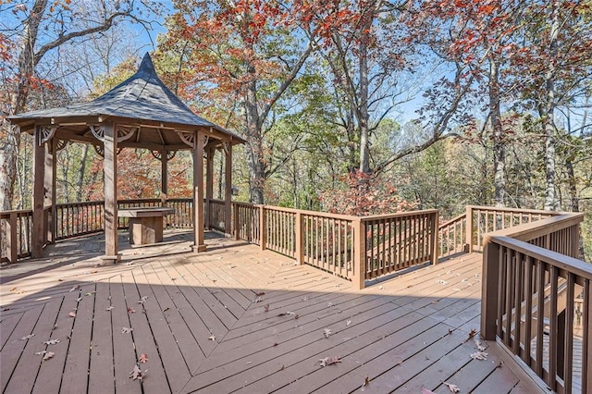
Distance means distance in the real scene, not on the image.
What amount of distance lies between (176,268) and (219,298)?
5.36 ft

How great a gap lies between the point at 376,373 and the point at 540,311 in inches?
47.6

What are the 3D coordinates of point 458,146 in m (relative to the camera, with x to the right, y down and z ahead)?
(8.31, -2.58, 14.95)

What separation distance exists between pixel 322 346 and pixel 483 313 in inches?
60.4

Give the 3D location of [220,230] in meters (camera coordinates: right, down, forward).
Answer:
(-2.18, 0.98, 8.45)

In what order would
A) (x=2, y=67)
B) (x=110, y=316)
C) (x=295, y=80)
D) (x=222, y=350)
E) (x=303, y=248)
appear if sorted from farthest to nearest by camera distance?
(x=295, y=80) → (x=2, y=67) → (x=303, y=248) → (x=110, y=316) → (x=222, y=350)

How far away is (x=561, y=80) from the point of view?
925 centimetres

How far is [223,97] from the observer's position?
1130 centimetres

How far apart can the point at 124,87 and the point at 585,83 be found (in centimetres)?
1341

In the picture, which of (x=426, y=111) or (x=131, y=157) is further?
(x=131, y=157)

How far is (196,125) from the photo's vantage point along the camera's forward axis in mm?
5711

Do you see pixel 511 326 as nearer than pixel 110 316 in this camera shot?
Yes

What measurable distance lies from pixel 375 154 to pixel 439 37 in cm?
706

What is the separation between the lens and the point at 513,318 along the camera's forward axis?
9.27ft

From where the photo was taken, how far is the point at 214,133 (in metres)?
6.44

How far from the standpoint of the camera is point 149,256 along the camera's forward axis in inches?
221

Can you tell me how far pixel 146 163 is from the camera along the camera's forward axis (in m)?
12.9

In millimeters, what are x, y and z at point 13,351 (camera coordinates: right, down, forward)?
(-2343, 1285, 2422)

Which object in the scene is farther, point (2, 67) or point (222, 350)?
point (2, 67)

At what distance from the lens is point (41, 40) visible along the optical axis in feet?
24.6

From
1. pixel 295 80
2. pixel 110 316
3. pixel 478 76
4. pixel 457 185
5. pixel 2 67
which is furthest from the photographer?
pixel 457 185

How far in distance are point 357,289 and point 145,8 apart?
979 cm

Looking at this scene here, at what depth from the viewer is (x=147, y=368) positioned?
221 cm
